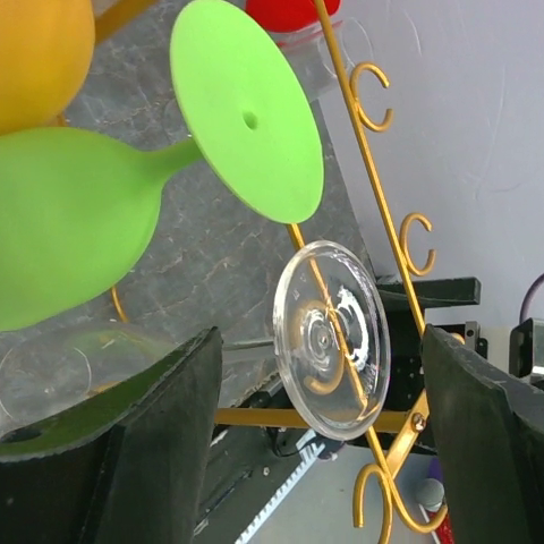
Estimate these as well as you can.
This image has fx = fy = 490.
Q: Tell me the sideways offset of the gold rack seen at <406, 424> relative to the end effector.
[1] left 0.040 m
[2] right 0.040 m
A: [2] right 0.040 m
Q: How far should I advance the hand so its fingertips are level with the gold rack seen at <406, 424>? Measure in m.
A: 0.016 m
